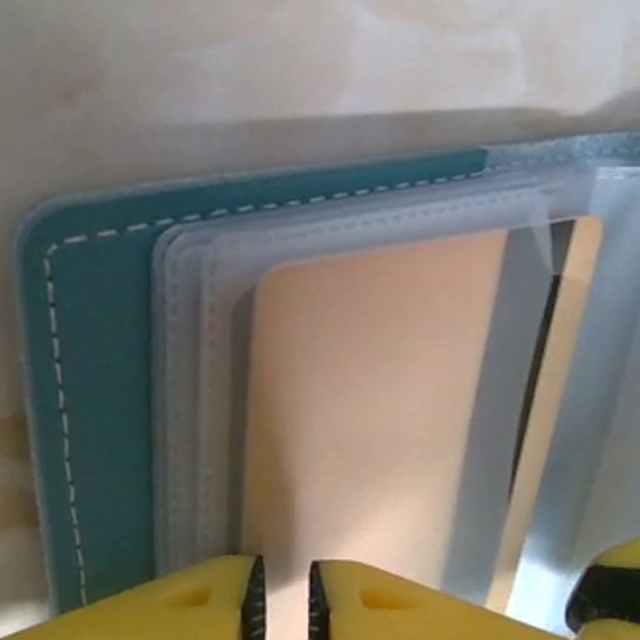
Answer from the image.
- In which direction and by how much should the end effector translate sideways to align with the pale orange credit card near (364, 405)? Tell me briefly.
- I'd say 0.010 m to the right.
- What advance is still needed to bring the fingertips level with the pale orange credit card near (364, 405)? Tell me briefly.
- Around 0.014 m to go.
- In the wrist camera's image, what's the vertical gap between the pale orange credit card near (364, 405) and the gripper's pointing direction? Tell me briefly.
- Moving 0.018 m up aligns it.
